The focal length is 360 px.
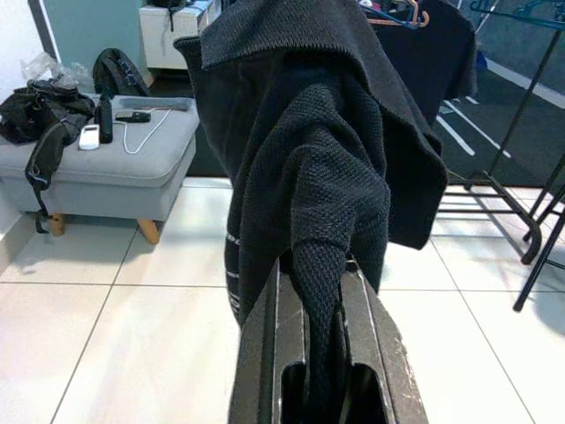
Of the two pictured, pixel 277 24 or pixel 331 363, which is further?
pixel 277 24

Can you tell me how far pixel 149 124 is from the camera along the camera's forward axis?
108.8 cm

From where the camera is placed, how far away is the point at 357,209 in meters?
0.093

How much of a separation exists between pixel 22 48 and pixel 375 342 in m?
1.367

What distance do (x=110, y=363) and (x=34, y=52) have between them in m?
0.969

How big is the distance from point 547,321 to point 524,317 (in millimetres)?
68

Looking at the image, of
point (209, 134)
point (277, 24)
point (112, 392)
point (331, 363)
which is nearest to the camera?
point (331, 363)

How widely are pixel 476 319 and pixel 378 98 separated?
44.77 inches

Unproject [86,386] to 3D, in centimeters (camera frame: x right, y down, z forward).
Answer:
(-45.4, 39.7, 80.2)

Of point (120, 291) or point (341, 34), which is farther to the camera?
point (120, 291)

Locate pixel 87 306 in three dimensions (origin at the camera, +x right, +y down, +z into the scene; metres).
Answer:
(-0.535, 0.256, 0.956)

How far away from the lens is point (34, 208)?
1008 mm

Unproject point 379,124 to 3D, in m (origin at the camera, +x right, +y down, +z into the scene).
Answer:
(0.032, -0.029, 0.122)

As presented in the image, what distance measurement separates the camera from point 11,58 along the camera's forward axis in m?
1.012

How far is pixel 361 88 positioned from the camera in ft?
0.400

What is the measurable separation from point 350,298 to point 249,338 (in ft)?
0.073

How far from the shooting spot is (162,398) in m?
0.802

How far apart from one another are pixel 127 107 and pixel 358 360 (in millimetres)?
1283

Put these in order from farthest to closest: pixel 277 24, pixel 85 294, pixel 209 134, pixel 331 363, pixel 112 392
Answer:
pixel 85 294
pixel 112 392
pixel 209 134
pixel 277 24
pixel 331 363

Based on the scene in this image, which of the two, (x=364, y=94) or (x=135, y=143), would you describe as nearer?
(x=364, y=94)

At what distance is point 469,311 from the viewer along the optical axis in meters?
1.089

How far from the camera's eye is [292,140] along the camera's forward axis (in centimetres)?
10.9

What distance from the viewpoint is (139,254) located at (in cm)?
112.1
